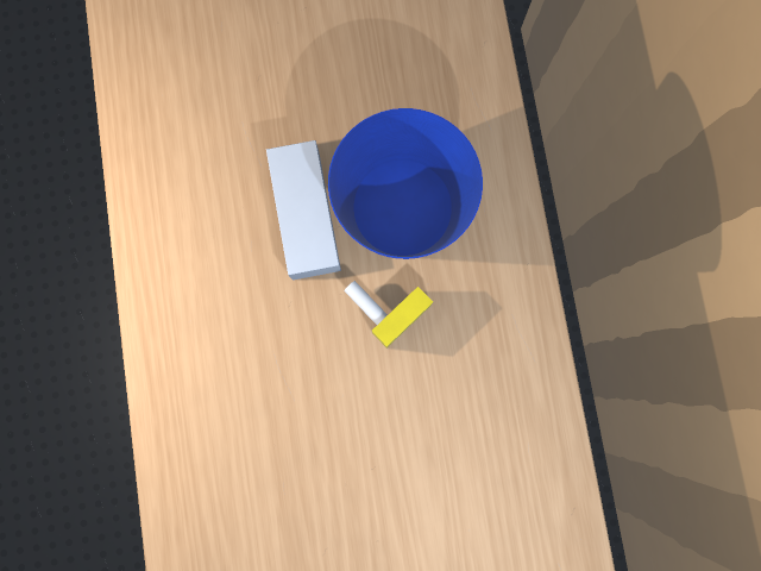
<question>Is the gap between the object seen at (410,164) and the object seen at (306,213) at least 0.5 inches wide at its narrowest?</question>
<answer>yes</answer>
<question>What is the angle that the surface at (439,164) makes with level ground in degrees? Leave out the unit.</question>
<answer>78</answer>
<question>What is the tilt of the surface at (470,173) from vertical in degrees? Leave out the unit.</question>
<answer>10</answer>
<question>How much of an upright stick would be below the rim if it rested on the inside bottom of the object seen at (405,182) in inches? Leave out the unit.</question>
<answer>5.1</answer>
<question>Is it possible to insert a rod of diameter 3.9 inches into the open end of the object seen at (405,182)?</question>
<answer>yes</answer>
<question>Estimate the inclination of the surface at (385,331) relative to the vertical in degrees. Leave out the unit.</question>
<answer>89</answer>
